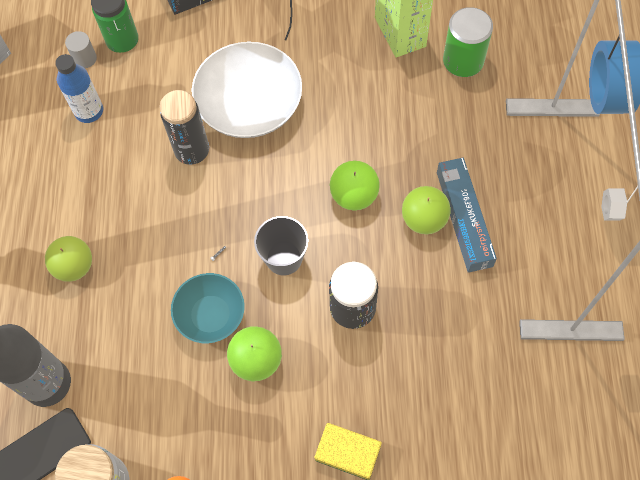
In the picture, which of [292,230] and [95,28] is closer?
[292,230]

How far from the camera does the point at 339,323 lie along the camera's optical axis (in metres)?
1.43

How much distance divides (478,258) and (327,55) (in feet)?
1.57

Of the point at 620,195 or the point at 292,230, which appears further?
the point at 292,230

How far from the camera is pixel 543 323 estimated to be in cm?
141.8

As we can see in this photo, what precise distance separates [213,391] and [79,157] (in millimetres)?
483

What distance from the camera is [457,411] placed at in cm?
138.0

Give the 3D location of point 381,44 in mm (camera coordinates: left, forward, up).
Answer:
(-112, 1640, 356)

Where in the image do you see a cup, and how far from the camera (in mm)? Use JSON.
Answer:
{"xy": [281, 244], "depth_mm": 1489}

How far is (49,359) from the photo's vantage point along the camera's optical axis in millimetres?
1310

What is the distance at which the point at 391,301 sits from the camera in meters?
1.45

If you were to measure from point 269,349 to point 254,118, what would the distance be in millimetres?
444

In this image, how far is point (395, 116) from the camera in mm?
1582

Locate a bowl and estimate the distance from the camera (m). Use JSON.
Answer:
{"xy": [207, 308], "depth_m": 1.449}

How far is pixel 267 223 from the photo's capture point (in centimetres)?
142.9

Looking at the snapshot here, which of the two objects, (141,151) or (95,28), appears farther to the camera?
(95,28)

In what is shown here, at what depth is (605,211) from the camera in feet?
3.86

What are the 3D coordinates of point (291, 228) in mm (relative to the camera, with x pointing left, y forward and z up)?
(46, 1449, 18)

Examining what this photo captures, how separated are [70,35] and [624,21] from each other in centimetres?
100.0
